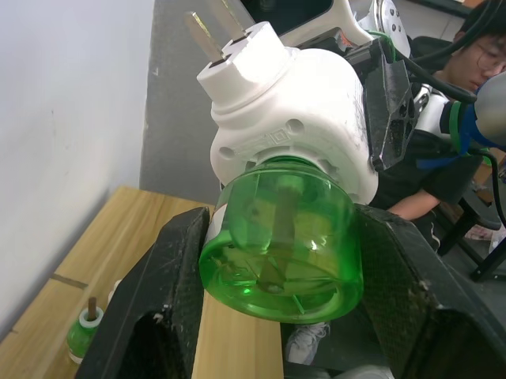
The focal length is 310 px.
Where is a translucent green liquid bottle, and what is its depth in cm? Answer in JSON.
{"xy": [310, 241], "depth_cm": 7.4}
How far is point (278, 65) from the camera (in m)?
0.10
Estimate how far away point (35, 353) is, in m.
0.30
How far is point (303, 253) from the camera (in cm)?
7.2
